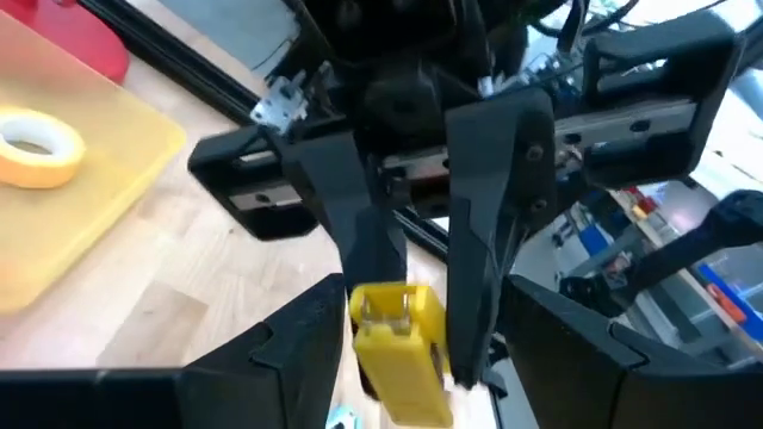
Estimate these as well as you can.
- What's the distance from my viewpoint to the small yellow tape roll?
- 27.7 centimeters
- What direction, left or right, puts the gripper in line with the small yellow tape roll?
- left
